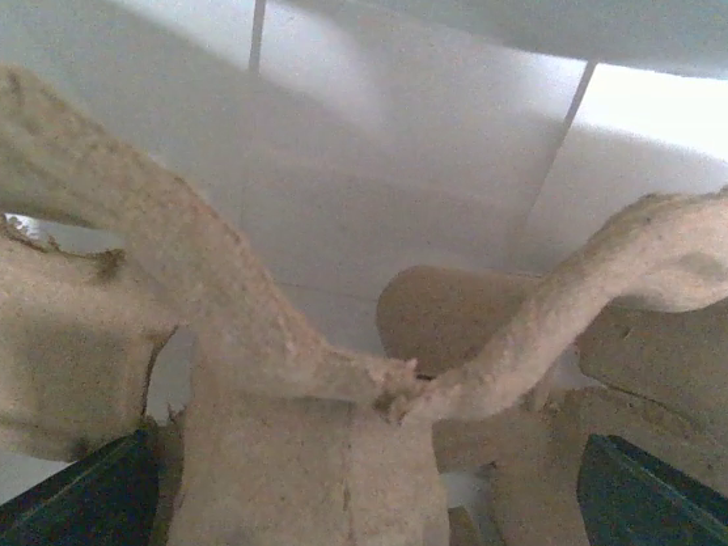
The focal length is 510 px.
Query: How far off is the brown cardboard cup carrier near (291,362) from whoever took this picture? Roughly is fine. Don't use digits.
Result: Sixty-seven millimetres
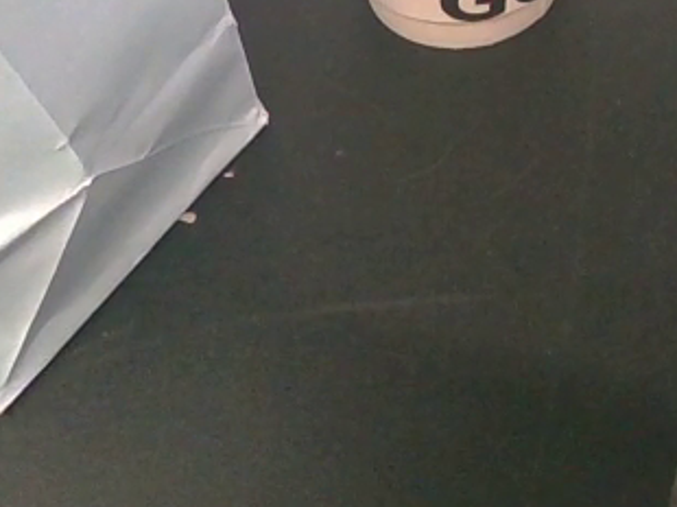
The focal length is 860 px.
Query: How far off is the point at (151,180) from whoever took this picture? Roughly is fine. Don't use digits.
Result: Two hundred fifteen millimetres
